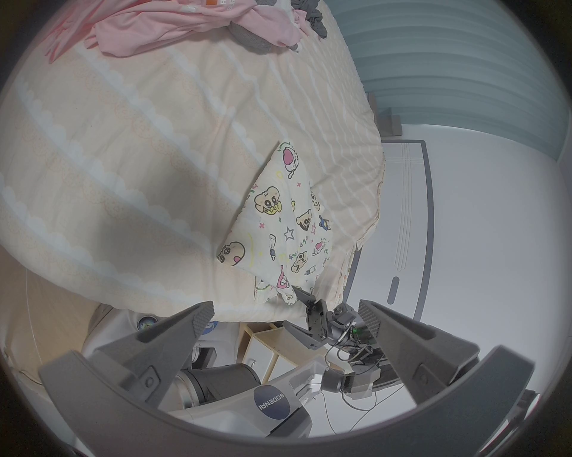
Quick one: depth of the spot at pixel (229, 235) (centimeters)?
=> 19.2
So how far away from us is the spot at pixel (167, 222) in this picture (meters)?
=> 0.140
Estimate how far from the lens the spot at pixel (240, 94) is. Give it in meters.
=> 0.176
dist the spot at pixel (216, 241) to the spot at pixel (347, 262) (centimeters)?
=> 75.0
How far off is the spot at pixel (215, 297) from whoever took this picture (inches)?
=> 7.9
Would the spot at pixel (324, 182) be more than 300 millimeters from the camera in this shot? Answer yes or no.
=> Yes.
